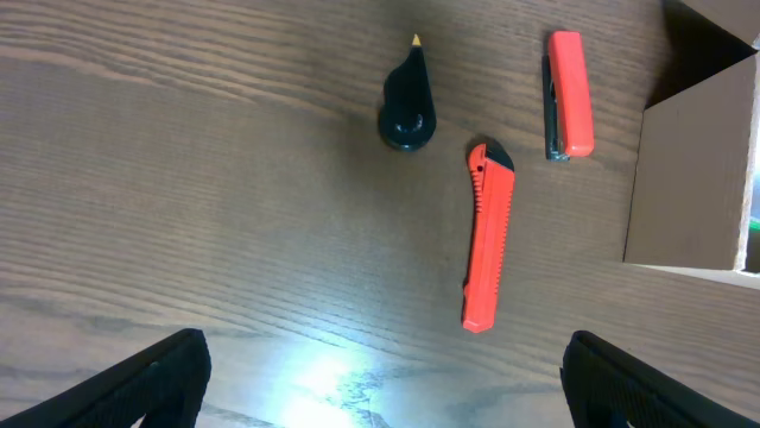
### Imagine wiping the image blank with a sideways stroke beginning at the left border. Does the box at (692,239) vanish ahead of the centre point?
no

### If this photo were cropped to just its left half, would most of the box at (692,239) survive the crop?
no

